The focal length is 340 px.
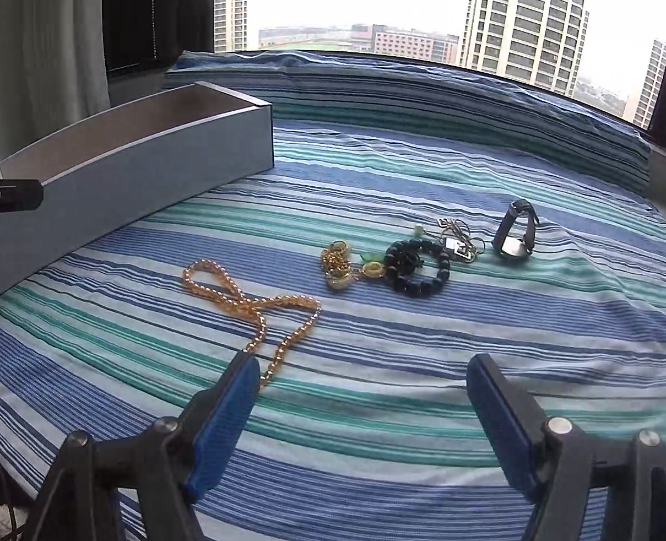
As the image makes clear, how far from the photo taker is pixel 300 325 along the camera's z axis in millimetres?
279

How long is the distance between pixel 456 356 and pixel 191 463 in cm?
23.2

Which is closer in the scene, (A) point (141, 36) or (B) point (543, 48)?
(B) point (543, 48)

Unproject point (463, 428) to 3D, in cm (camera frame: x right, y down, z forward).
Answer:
(9.0, 11.3, 20.9)

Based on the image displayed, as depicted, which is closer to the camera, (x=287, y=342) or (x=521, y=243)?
(x=287, y=342)

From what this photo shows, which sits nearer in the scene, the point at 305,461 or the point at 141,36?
the point at 305,461

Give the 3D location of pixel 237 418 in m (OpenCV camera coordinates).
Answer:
(-0.030, 0.045, 0.094)

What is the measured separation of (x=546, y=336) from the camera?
0.264 metres

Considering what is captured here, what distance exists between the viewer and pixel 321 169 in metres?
0.489

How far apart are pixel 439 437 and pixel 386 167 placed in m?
0.404

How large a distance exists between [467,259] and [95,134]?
2.256 feet

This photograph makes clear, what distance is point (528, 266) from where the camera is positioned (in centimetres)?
34.0

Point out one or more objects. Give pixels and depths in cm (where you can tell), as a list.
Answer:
- striped sheet (422, 340): 26.8 cm
- black bead bracelet (417, 269)
- gold necklace (254, 309)

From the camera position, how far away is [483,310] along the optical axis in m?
0.290

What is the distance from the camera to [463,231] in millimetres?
379

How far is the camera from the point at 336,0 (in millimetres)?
649

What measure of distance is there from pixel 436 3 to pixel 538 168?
1.577ft

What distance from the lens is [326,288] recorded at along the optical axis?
1.023 ft
